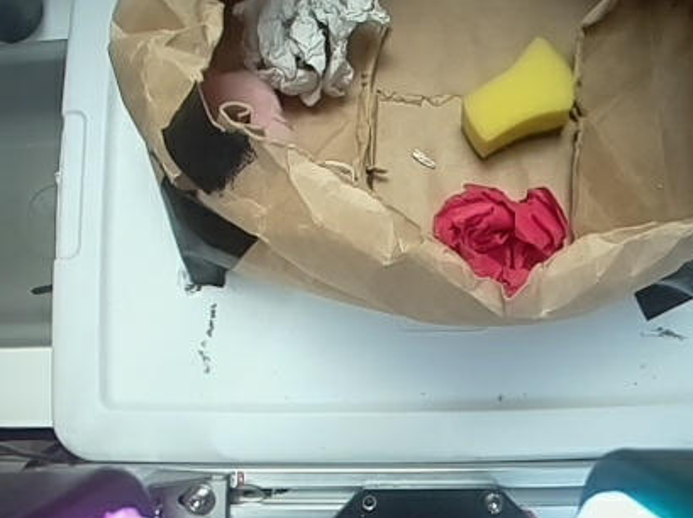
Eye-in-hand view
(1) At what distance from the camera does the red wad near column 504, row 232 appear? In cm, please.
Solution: 25.5
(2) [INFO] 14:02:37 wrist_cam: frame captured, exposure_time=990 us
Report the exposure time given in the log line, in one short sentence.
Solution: The logged exposure time is 990 us.
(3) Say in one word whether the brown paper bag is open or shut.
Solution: Open
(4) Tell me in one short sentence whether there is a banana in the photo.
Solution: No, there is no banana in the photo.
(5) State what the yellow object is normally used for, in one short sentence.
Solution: It is a sponge, normally used for wiping and cleaning things.
